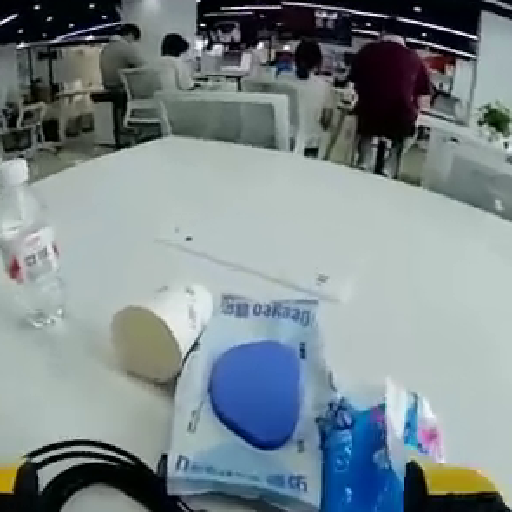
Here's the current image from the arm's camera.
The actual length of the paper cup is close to 9 centimeters.
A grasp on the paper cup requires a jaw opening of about 7 centimeters.
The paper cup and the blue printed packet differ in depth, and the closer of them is the blue printed packet.
